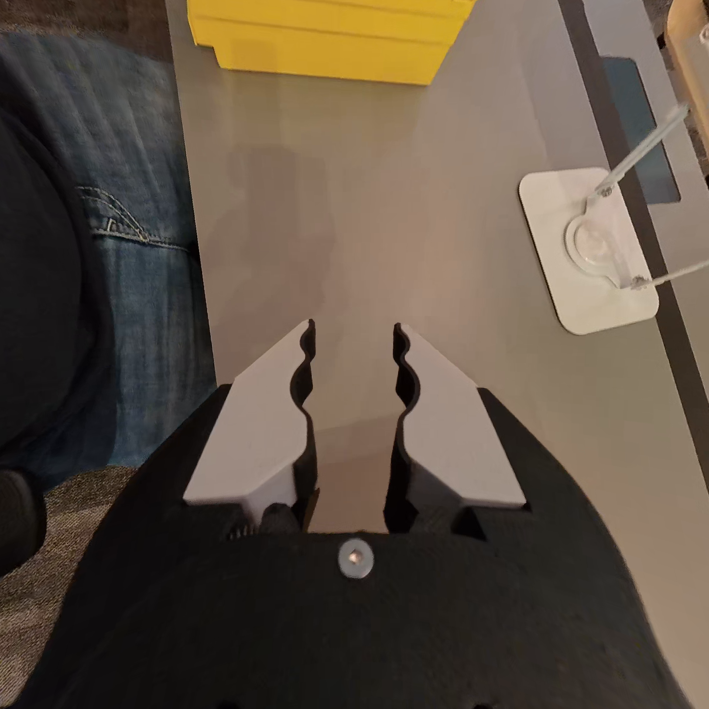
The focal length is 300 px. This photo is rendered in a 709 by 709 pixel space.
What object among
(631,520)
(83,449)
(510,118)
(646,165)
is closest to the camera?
(83,449)

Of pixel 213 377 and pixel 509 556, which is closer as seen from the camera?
pixel 509 556

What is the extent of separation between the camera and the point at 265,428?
7.8cm

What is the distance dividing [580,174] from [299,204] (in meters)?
0.401

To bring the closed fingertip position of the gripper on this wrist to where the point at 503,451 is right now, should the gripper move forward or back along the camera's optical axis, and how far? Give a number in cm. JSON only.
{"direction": "back", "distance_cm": 8.0}

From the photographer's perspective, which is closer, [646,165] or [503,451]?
[503,451]

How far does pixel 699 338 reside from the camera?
16.59 inches

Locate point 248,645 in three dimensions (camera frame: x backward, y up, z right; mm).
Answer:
(-41, -40, -14)

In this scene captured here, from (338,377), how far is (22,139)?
0.348 meters

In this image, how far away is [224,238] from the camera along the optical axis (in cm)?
31.6

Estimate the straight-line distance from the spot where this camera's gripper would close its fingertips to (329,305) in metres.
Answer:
0.182

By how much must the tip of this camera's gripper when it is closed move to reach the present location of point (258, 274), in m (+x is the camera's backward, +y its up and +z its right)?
(-0.165, 0.071, -0.103)

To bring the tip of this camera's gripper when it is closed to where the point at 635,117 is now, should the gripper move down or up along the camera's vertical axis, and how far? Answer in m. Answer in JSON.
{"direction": "up", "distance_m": 0.357}

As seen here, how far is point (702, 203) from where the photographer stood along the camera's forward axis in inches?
18.35

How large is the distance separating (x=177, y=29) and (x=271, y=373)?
0.485 meters

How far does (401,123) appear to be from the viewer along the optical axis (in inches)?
15.06

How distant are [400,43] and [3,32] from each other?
400 millimetres

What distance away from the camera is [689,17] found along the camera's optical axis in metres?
0.253

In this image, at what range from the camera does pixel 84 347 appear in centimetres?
26.3

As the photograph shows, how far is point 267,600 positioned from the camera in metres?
0.045

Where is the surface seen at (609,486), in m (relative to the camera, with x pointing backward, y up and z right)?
(-0.358, -0.159, 0.307)

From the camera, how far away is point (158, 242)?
1.076 feet

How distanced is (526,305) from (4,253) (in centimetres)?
48.1

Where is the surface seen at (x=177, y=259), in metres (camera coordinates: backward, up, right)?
(-0.342, 0.109, -0.203)

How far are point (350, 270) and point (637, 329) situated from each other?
1.304ft

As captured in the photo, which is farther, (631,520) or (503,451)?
(631,520)

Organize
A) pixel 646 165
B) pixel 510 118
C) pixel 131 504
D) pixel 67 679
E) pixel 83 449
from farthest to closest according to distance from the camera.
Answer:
pixel 646 165 → pixel 510 118 → pixel 83 449 → pixel 131 504 → pixel 67 679
